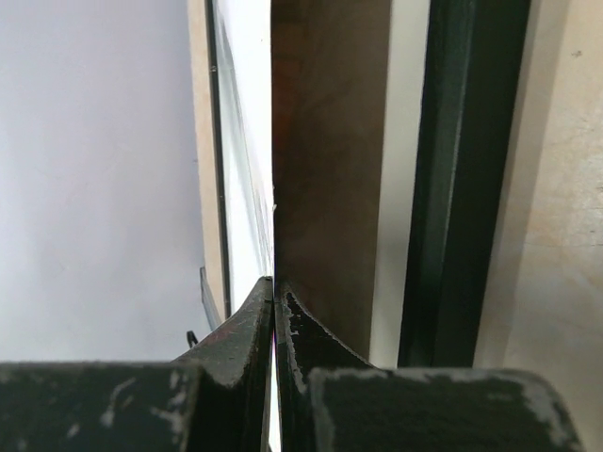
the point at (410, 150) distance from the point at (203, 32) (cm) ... 43.0
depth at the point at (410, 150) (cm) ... 12.8
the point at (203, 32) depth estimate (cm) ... 47.5
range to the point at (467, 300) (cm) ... 11.0
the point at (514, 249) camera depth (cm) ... 9.7
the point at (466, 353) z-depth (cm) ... 11.5
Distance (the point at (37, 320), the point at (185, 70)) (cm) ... 50.7
